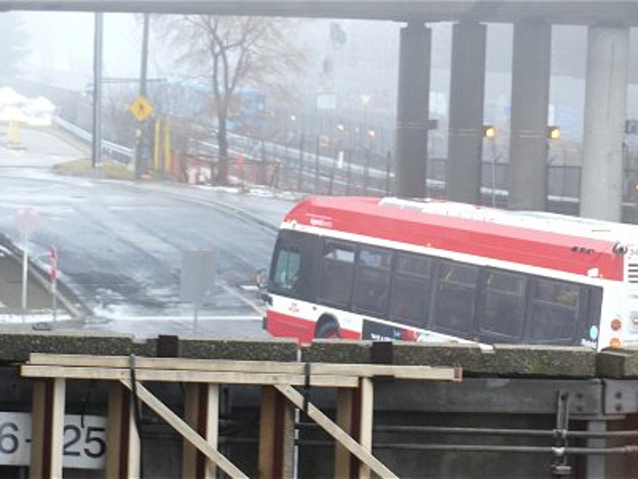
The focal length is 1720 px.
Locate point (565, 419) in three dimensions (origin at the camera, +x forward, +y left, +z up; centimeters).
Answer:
(733, -105, -77)

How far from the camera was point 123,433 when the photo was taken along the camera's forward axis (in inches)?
268

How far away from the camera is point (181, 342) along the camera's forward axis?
692 centimetres

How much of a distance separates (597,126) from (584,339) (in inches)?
1332

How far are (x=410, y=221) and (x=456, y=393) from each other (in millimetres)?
24610

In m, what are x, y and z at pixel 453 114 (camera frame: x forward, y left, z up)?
(65.91, -5.17, 4.80)

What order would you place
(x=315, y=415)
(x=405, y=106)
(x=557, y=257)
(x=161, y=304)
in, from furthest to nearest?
(x=405, y=106)
(x=161, y=304)
(x=557, y=257)
(x=315, y=415)

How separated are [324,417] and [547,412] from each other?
1168 mm

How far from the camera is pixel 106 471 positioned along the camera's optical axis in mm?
6989

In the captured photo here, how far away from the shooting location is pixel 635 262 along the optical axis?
2822cm

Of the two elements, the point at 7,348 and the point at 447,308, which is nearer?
the point at 7,348

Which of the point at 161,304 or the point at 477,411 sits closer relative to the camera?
the point at 477,411

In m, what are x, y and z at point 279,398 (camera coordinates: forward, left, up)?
(6.84, 0.16, -0.63)

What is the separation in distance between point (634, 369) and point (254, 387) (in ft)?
5.24

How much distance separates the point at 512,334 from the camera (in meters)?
30.0

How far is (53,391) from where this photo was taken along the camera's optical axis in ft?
21.6

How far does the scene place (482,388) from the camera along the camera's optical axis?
7.27m

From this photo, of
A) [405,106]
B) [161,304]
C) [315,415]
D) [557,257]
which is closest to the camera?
[315,415]

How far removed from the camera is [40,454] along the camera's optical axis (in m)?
6.81

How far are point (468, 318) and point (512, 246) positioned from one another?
193 cm

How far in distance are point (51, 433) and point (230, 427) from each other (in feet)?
2.69

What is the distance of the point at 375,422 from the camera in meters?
7.21

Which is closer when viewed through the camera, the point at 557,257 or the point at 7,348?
the point at 7,348
